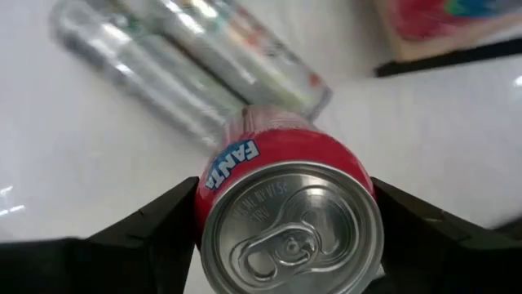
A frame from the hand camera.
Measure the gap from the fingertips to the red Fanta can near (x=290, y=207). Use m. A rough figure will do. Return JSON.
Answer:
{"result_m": 0.03}
